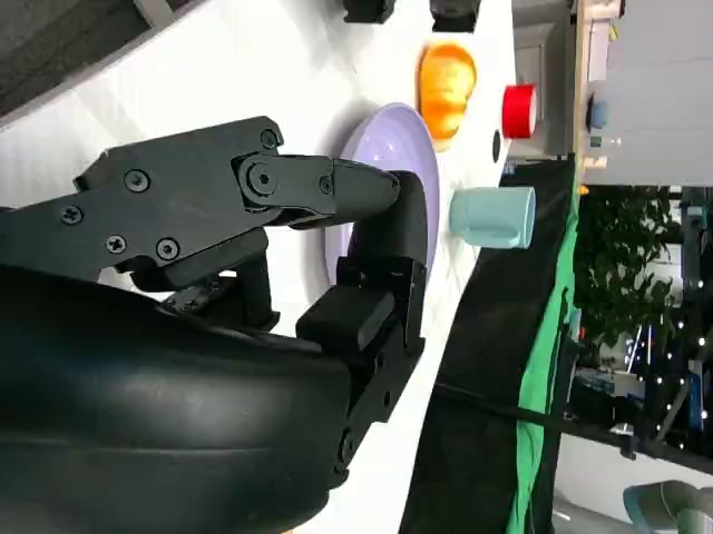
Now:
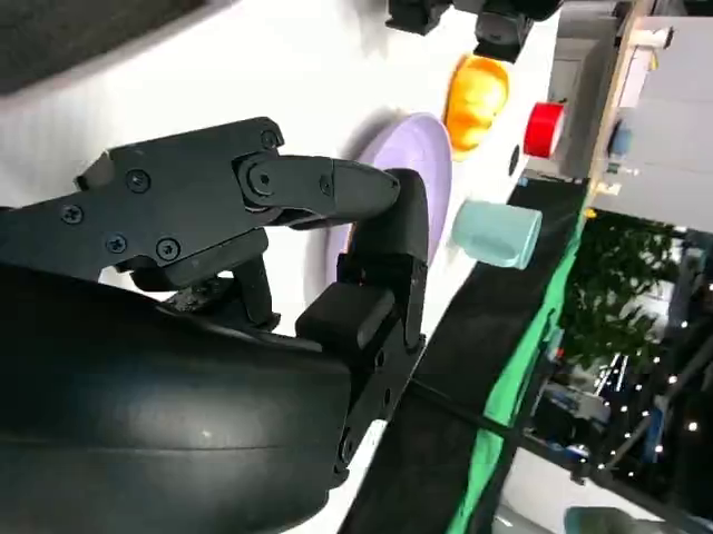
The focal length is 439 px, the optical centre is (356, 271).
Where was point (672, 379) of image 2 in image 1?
[701, 342]
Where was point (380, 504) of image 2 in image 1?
[431, 518]
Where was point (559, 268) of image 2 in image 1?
[564, 247]
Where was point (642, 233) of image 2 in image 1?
[638, 201]
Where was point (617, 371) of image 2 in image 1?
[644, 343]
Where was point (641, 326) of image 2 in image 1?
[657, 293]
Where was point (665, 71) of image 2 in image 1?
[627, 39]
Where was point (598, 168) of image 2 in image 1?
[581, 144]
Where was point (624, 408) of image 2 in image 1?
[659, 380]
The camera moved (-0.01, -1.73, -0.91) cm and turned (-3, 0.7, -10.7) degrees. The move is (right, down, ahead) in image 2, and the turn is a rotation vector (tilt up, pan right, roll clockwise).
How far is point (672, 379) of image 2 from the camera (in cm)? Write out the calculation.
Match in image 1: (701, 342)
Lens distortion: small
Corrected for the turn = (701, 342) rotated by (3, -0.7, 10.7) degrees = (672, 379)
Shift in x = 672 - 672 = 0 px, too small to triangulate
Depth by eye: about 440.1 cm
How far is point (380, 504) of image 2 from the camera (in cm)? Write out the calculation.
Match in image 1: (431, 518)
Lens distortion: small
Corrected for the turn = (431, 518) rotated by (3, -0.7, 10.7) degrees = (380, 497)
Shift in y = 497 - 504 = -7 px, too small to triangulate
Depth by eye: about 84.5 cm
